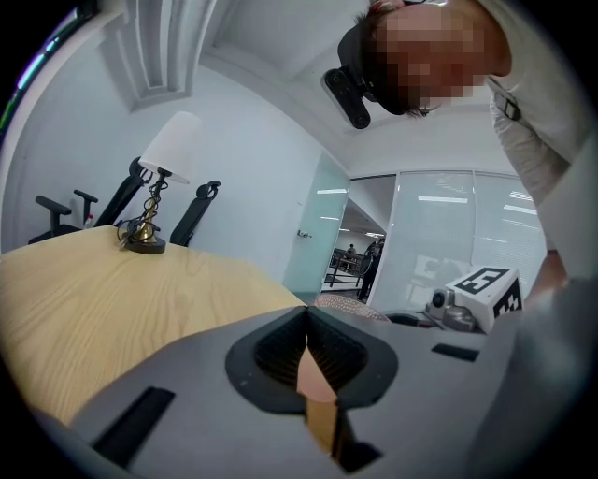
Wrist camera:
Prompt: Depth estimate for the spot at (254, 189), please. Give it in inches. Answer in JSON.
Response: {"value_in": 59.8}

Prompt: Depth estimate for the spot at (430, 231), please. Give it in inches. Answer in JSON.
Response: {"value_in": 53.9}

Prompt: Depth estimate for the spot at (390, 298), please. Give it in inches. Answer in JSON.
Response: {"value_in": 61.5}

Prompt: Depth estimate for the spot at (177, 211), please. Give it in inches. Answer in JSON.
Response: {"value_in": 42.0}

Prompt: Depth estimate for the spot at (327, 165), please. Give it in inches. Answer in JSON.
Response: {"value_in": 83.6}

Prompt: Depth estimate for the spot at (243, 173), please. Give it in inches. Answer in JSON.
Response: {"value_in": 55.5}

